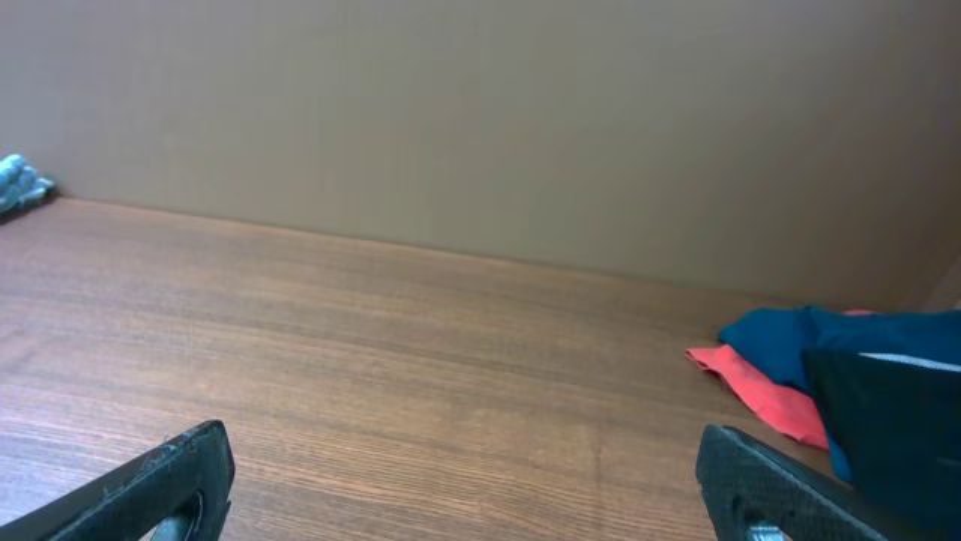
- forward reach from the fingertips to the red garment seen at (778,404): 24.7 centimetres
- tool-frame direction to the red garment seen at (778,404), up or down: down
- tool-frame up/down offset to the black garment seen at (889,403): down by 16.1 centimetres
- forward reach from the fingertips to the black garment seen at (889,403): 20.6 centimetres
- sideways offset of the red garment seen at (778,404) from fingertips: right by 24.9 centimetres
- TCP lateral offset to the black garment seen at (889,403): right by 29.6 centimetres
